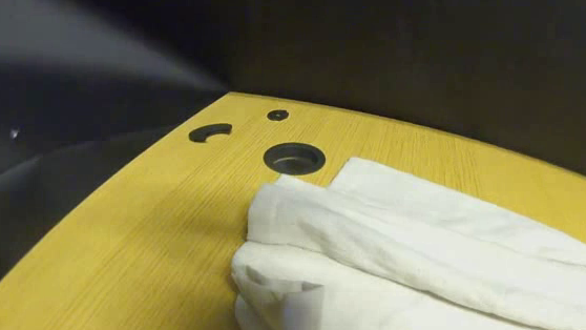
**Question:** If you stretched a string from point 499,24 straight to point 32,108, how long would it be in cm? Leave out the unit.
**Answer:** 51.2

**Question:** please estimate depth for point 224,225
I need it in cm. Leave out the unit.
**Answer:** 23.8

**Question:** Guess how far point 482,27 is from the lens. I need it in cm. Leave out the unit.
**Answer:** 23.2

**Question:** Seen from the camera, which is farther off, point 499,24 or point 410,81?
**Answer:** point 410,81

**Question:** What's the 3D distance point 224,225 to point 538,206 in cm? Leave out the unit.
**Answer:** 29.5

**Question:** If I'm looking through this camera, how far away is point 538,206 in cm? Leave out the unit.
**Answer:** 26.7

**Question:** Calculate the distance from point 77,11 to point 410,81. I need it in cm. Leave out the unit.
**Answer:** 37.7

